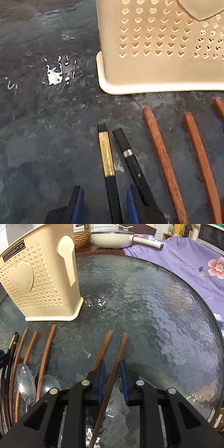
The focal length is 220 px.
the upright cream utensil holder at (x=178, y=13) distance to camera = 130mm
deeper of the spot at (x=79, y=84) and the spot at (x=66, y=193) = the spot at (x=79, y=84)
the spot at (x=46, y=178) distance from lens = 134mm
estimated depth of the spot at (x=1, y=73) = 204mm
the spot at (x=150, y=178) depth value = 136mm
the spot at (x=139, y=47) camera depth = 150mm
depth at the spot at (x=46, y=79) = 196mm
